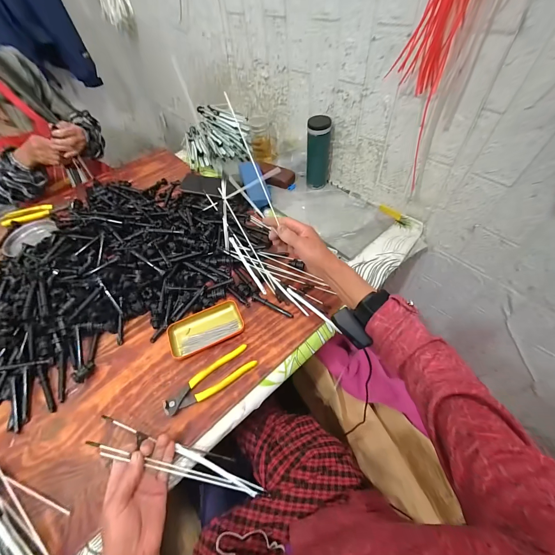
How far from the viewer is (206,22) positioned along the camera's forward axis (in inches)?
32.34

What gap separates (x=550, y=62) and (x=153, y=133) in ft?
6.727

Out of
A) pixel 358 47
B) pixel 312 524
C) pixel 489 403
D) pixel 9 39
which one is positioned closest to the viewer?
pixel 489 403

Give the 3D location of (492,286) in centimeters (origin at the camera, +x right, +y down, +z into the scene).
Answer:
(51.9, 2.2, 62.2)

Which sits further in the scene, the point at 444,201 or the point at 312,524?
the point at 444,201

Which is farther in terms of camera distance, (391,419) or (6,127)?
(6,127)

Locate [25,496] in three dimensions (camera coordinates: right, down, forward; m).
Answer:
(-0.380, 0.330, 0.388)

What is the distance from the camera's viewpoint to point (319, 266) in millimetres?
452

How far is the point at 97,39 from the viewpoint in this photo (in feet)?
4.520

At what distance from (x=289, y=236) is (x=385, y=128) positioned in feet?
1.211

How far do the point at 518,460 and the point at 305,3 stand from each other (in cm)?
84.1

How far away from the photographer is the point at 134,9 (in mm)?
1123

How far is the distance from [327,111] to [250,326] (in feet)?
1.905

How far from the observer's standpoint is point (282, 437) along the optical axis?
0.564 m

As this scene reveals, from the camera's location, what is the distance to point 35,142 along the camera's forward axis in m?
0.833

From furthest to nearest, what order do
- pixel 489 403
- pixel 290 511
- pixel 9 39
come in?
pixel 9 39 → pixel 290 511 → pixel 489 403

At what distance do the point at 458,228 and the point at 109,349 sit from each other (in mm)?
809

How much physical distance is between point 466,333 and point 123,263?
970 millimetres

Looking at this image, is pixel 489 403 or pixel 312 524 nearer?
pixel 489 403

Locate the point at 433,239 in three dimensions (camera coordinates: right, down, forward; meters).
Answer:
(0.399, -0.097, 0.658)

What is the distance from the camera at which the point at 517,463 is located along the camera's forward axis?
0.215m

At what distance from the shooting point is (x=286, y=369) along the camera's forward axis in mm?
491

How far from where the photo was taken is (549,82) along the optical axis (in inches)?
14.83
